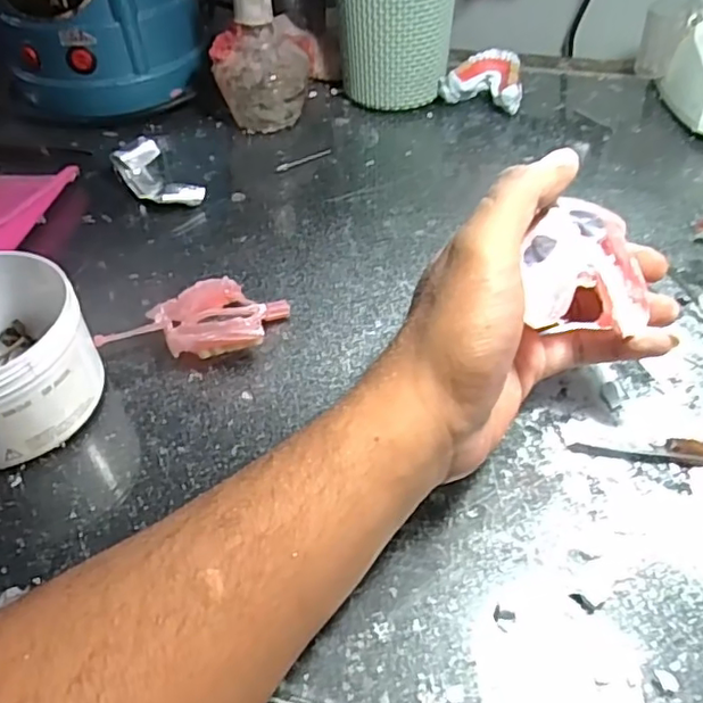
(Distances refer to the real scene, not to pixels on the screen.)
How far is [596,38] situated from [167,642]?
66.1 centimetres

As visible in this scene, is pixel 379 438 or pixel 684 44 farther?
pixel 684 44

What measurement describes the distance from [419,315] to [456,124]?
1.169 feet

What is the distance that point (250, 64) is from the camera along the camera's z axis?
0.49 metres

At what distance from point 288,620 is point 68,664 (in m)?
0.06

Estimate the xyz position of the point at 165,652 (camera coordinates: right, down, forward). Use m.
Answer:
(-0.054, 0.087, 0.187)

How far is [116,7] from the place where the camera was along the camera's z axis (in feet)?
1.65

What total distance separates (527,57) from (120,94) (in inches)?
14.86

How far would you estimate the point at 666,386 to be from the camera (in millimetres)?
330

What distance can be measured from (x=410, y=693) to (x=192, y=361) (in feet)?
0.65

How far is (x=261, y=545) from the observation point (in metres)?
0.20

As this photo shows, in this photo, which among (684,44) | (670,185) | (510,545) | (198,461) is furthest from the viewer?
(684,44)

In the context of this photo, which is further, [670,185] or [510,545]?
[670,185]

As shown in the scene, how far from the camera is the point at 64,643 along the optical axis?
0.610 ft

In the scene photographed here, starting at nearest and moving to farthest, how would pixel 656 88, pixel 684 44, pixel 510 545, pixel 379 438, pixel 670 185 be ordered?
1. pixel 379 438
2. pixel 510 545
3. pixel 670 185
4. pixel 684 44
5. pixel 656 88

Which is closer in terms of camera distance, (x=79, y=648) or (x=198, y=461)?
(x=79, y=648)

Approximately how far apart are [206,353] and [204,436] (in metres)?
0.05

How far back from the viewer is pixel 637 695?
9.05 inches

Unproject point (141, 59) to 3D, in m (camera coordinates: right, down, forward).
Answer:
(-0.171, -0.238, 0.529)

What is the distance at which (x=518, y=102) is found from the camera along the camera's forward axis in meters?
0.53

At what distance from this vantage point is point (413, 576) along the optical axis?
264 mm

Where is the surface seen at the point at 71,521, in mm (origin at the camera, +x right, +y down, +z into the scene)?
(-124, 75, 287)

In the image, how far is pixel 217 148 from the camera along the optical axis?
20.45 inches
